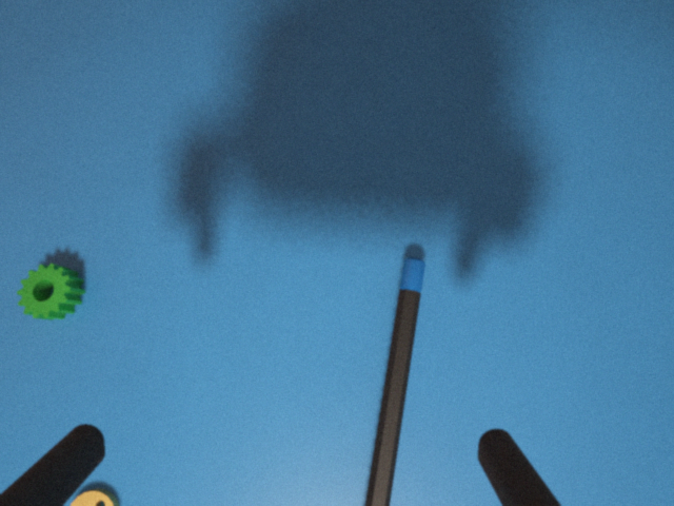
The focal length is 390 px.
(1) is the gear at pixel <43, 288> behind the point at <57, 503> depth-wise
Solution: Yes
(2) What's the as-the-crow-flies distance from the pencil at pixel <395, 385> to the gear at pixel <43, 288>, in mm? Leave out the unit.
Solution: 159
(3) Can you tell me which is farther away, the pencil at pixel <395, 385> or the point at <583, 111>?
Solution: point at <583, 111>
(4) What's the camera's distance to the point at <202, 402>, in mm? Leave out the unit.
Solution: 163
